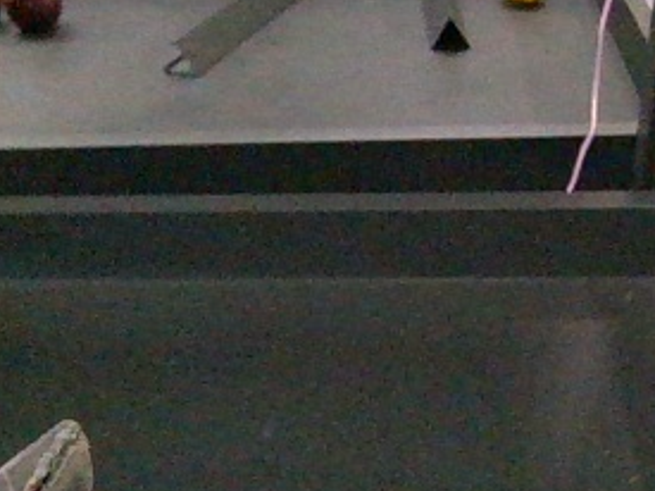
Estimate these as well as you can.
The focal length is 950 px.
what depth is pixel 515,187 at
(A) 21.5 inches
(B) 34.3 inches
(B) 34.3 inches
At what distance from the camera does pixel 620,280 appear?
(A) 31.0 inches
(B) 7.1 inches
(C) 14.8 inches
(A) 31.0 inches
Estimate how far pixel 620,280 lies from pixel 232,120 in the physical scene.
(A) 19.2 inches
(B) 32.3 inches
(A) 19.2 inches
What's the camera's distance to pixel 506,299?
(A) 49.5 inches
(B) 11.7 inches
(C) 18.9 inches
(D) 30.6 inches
(D) 30.6 inches
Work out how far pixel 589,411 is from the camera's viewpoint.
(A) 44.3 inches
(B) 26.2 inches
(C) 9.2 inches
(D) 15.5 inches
(B) 26.2 inches
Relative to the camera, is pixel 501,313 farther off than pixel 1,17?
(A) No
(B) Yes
(A) No
